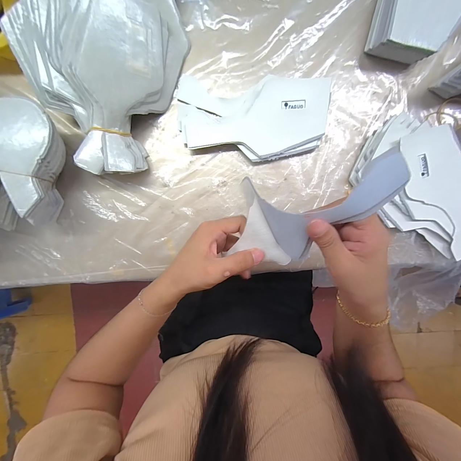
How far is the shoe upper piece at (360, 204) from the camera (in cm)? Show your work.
Edge pixels: (226, 254), (400, 151)
Physical size ≈ 19.0 cm
Apparent size = √((400 - 226)² + (254 - 151)²) = 202 px
Focal length ≈ 220 px
Depth = focal length × physical size / apparent size = 220 × 19.0 / 202 = 20.7 cm
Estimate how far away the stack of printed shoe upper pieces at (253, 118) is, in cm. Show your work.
Edge pixels: (178, 117), (327, 116)
Physical size ≈ 22.7 cm
Apparent size = √((327 - 178)² + (117 - 116)²) = 149 px
Depth = focal length × physical size / apparent size = 220 × 22.7 / 149 = 33.5 cm
